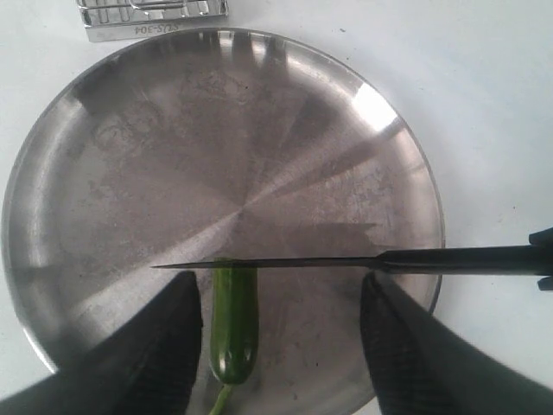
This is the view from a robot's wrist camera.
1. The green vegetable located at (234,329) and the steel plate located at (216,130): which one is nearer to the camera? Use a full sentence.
Looking at the green vegetable located at (234,329) and the steel plate located at (216,130), the camera sits closer to the green vegetable.
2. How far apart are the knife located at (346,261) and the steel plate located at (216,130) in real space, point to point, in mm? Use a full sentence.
In the real scene, the knife located at (346,261) and the steel plate located at (216,130) are separated by 124 mm, point to point.
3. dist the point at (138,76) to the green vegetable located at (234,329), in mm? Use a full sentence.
The distance separating the point at (138,76) and the green vegetable located at (234,329) is roughly 182 mm.
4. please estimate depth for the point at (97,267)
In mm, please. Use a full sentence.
The range from the camera to the point at (97,267) is 245 mm.
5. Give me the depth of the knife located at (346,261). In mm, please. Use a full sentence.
Measured from the camera, the knife located at (346,261) is 272 mm away.
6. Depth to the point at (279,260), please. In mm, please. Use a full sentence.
Measured from the camera, the point at (279,260) is 262 mm away.
